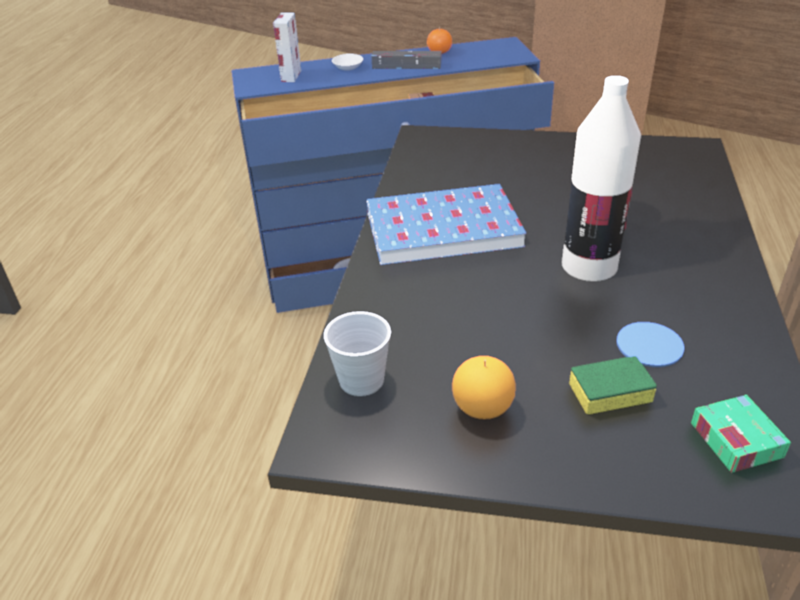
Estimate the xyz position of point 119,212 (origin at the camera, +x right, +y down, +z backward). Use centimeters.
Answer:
(-115.1, -35.9, -309.4)

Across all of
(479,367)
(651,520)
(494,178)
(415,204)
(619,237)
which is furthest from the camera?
(494,178)

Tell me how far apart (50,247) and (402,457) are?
2.429 metres

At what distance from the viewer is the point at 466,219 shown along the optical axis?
1.298 meters

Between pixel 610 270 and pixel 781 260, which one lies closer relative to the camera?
pixel 610 270

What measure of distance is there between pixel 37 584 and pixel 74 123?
2.664 meters

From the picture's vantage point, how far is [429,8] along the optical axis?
3969 millimetres

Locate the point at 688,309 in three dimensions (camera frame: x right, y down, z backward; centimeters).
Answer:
(43.2, 1.4, -113.0)

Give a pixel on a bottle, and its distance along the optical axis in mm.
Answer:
(601, 185), 1089 mm

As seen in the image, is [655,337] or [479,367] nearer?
[479,367]

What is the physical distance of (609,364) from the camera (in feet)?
3.281

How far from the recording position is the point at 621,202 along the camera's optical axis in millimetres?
1112

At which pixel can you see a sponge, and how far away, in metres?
(612, 384), 0.971 metres

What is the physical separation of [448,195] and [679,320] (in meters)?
0.465

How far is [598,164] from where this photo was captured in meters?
1.072

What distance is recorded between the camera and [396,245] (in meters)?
1.243

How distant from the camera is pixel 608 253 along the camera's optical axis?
1164mm

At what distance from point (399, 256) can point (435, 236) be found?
0.231ft

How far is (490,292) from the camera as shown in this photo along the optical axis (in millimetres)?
1180
